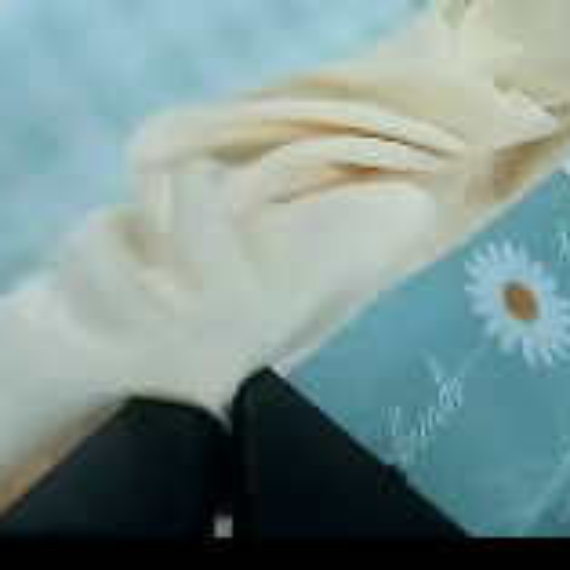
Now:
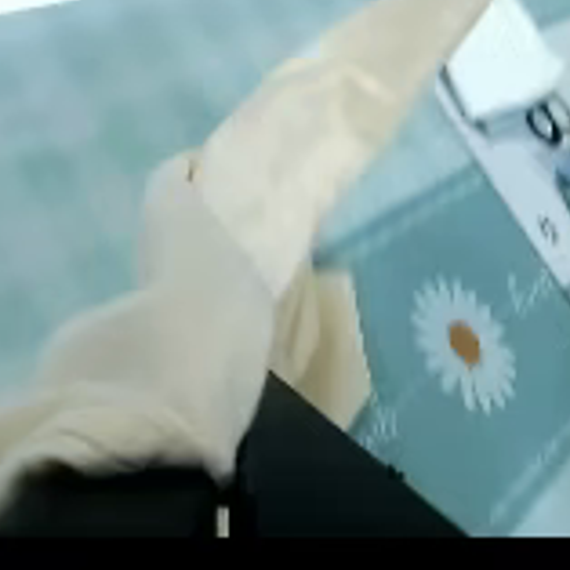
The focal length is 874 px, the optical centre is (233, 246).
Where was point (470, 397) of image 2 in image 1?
[529, 352]
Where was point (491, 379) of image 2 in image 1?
[550, 331]
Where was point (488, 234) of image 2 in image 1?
[533, 186]
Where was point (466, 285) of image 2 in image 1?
[516, 244]
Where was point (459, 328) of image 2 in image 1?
[512, 288]
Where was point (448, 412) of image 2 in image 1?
[510, 371]
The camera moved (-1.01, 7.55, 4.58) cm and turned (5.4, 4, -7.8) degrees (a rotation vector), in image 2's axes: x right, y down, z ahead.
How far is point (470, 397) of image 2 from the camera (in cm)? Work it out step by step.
In image 1: (529, 352)
Lens distortion: small
Without the rotation = (529, 352) rotated by (-5.4, -4, 7.8) degrees = (445, 469)
Parallax in y = 469 - 397 = 72 px
Pixels from centre = 469 - 246 = 223 px
Depth = (focal length · move down - pixels from centre · move ahead) / parallax = (874 · 7.55 - 223 · 4.58) / 72 = (6598.7 - 1021.34) / 72 = 5577.36 / 72 = 77.5 cm
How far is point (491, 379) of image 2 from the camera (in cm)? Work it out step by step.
In image 1: (550, 331)
Lens distortion: small
Without the rotation = (550, 331) rotated by (-5.4, -4, 7.8) degrees = (467, 450)
Parallax in y = 450 - 379 = 71 px
Pixels from centre = 450 - 246 = 204 px
Depth = (focal length · move down - pixels from centre · move ahead) / parallax = (874 · 7.55 - 204 · 4.58) / 71 = (6598.7 - 934.32) / 71 = 5664.38 / 71 = 79.8 cm
